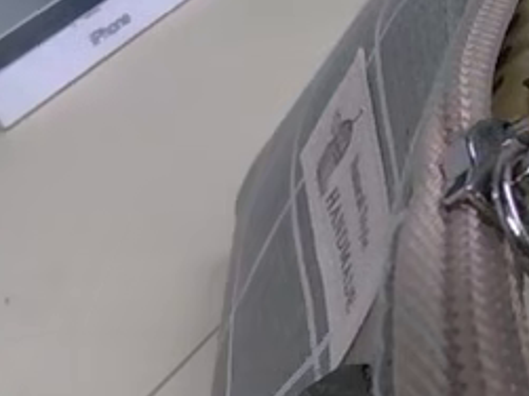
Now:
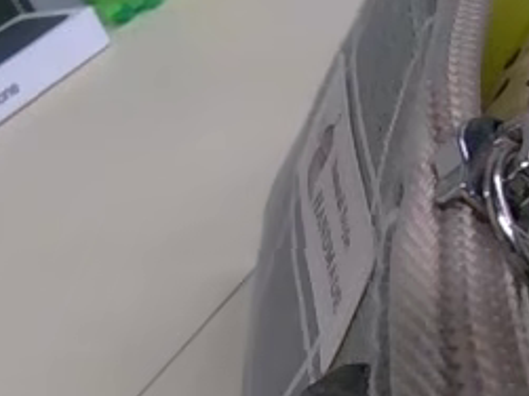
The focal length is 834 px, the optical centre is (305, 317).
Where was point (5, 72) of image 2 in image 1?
[117, 3]
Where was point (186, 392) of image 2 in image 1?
hidden
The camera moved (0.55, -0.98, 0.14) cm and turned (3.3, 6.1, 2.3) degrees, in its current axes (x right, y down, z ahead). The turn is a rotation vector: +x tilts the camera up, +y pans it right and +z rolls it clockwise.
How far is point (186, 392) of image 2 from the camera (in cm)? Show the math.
In image 1: hidden, so can't triangulate
Depth by eye ≈ 23.8 cm
